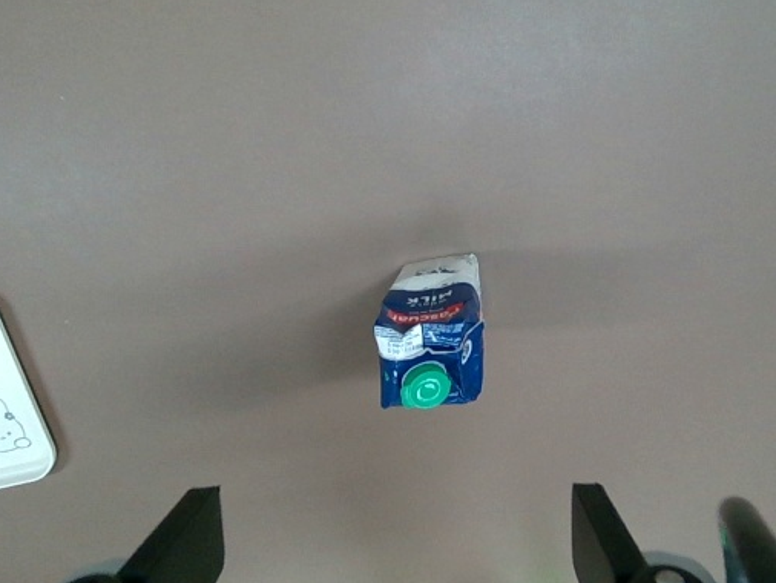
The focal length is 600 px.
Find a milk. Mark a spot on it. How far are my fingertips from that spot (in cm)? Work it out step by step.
Where the fingertips would meet: pixel (396, 494), depth ≈ 16.4 cm
Milk: pixel (430, 345), depth ≈ 39.8 cm
Forward = object depth - fingertip depth = 39.8 - 16.4 = 23.4 cm
Right of the fingertips ≈ 0.7 cm
Down from the fingertips ≈ -1.5 cm
Total distance = √(forward² + right² + down²) = √(23.4² + 0.7² + (-1.5)²) = 23.5 cm
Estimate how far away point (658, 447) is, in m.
0.633
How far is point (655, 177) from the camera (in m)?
0.561
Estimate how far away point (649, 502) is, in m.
0.650
